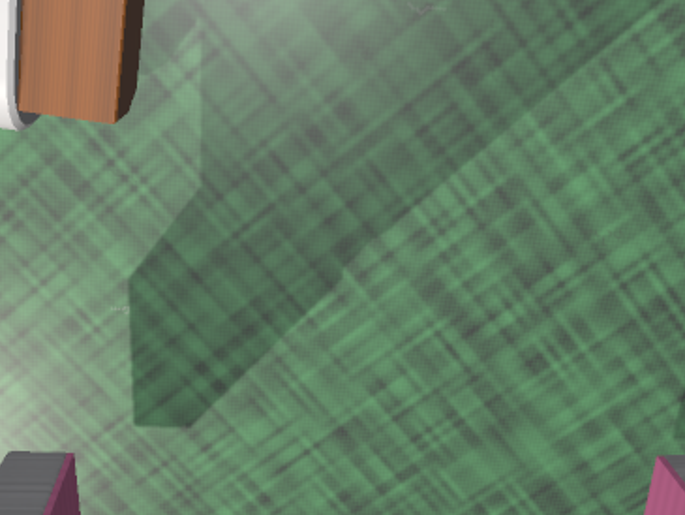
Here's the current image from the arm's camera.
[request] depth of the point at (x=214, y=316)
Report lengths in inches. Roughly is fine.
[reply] 4 inches
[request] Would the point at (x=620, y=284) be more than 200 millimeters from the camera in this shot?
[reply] No
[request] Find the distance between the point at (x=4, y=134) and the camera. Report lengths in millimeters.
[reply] 96 millimeters
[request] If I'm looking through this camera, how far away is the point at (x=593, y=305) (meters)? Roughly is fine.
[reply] 0.11 meters
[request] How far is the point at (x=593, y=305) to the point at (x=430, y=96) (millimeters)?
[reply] 36 millimeters
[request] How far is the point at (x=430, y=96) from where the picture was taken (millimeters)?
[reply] 99 millimeters
